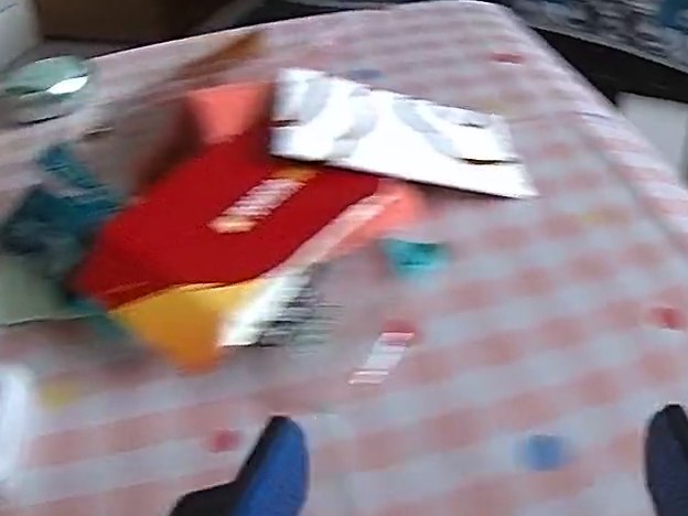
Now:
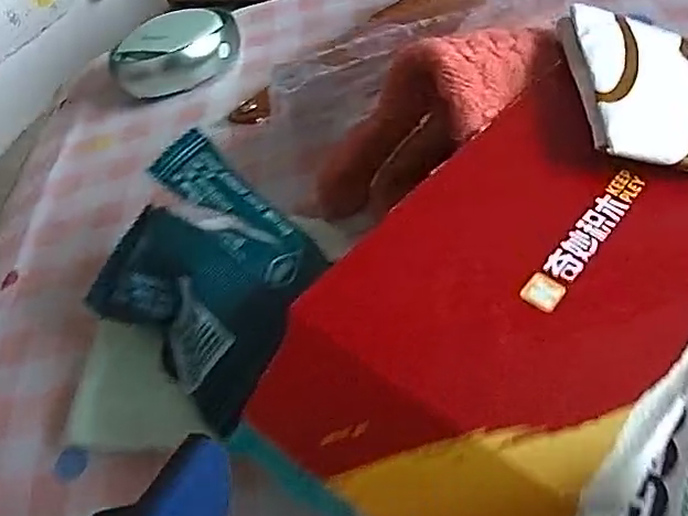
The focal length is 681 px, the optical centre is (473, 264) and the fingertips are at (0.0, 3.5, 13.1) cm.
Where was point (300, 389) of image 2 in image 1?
[101, 265]
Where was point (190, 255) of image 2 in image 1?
[60, 209]
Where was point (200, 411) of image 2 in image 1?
[62, 293]
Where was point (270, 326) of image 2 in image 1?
[97, 245]
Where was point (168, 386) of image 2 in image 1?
[42, 284]
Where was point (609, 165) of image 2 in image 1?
[283, 162]
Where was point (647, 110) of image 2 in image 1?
[316, 131]
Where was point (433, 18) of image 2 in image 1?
[221, 72]
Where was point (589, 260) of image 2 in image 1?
[255, 210]
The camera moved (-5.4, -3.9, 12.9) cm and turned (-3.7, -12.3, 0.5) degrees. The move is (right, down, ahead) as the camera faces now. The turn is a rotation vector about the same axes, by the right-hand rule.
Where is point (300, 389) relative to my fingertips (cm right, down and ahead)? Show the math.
Same point in image 1: (101, 265)
Lens distortion: large, but it has little effect on this depth
Without the rotation = (101, 265) rotated by (3.7, 12.3, -0.5) degrees = (273, 225)
Parallax in y = 225 - 389 = -164 px
Pixels from centre = 225 - 264 = -39 px
Depth = (focal length * move down - pixels from centre * move ahead) / parallax = (681 * (-3.9) - (-39) * 12.9) / (-164) = (-2655.9 - (-503.1)) / (-164) = -2152.8 / (-164) = 13.1 cm
Right of the camera: about -3.5 cm
Down from the camera: about 2.5 cm
Offset = (right, down, depth) - fingertips = (-3.5, 2.5, 13.1) - (0.0, 3.5, 13.1) = (-3.5, -1.0, 0.0) cm
Would the fingertips close on that exact spot? maybe
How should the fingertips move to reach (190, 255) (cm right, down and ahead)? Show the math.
Same point in image 1: (60, 209)
Lens distortion: too large to triangulate
Depth by eye: about 16.7 cm
Right of the camera: about -7.4 cm
Down from the camera: about -0.2 cm
Offset = (right, down, depth) - fingertips = (-7.4, -0.2, 16.7) - (0.0, 3.5, 13.1) = (-7.4, -3.7, 3.6) cm
Would the fingertips close on that exact spot? no
